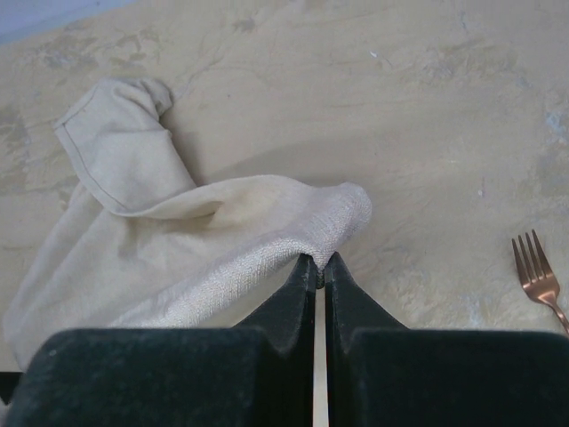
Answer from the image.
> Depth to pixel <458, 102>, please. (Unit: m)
It's roughly 0.336m from the lens.
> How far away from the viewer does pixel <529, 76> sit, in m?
0.325m from the camera.
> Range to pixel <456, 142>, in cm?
It's roughly 33.1cm from the lens.
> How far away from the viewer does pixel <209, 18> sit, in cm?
Approximately 41.1cm.
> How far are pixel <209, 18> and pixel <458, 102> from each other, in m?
Somewhere around 0.266m.
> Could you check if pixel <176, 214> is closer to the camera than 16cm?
no
